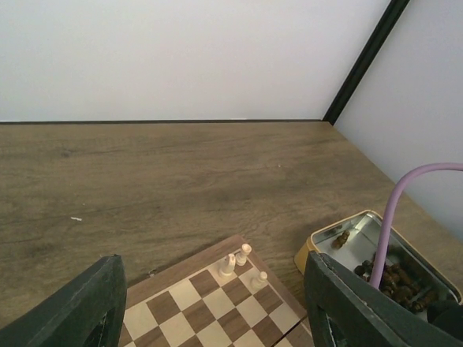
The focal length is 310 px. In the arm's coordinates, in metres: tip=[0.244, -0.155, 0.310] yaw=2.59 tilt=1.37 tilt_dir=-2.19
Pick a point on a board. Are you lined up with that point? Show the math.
Board: at (184, 307)
Spot straight below the gripper: below the image
Error right in the image ≈ 0.039 m
Error up in the image ≈ 0.131 m
Image right, in the arm's axes = (cos(yaw), sin(yaw)) = (cos(2.59), sin(2.59)) = (-0.852, 0.524)
Image up, in the arm's axes = (-sin(yaw), cos(yaw)) = (-0.524, -0.852)
Move = error right × image right + error up × image up = 0.039 × (-0.852, 0.524) + 0.131 × (-0.524, -0.852) = (-0.102, -0.091) m
Goal = tip + move = (0.244, -0.155) + (-0.102, -0.091) = (0.142, -0.246) m
Distance to move = √((-0.102)² + (-0.091)²) = 0.137 m
Lined up (within 0.02 m)? 0.137 ≥ 0.02, so no
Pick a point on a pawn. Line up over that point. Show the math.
Pawn: at (246, 248)
Spot straight below the gripper: below the image
Error right in the image ≈ 0.113 m
Error up in the image ≈ 0.207 m
Image right, in the arm's axes = (cos(yaw), sin(yaw)) = (cos(2.59), sin(2.59)) = (-0.852, 0.524)
Image up, in the arm's axes = (-sin(yaw), cos(yaw)) = (-0.524, -0.852)
Move = error right × image right + error up × image up = 0.113 × (-0.852, 0.524) + 0.207 × (-0.524, -0.852) = (-0.205, -0.117) m
Goal = tip + move = (0.244, -0.155) + (-0.205, -0.117) = (0.039, -0.272) m
Distance to move = √((-0.205)² + (-0.117)²) = 0.236 m
Lined up before moving (within 0.02 m)? 0.236 ≥ 0.02, so no
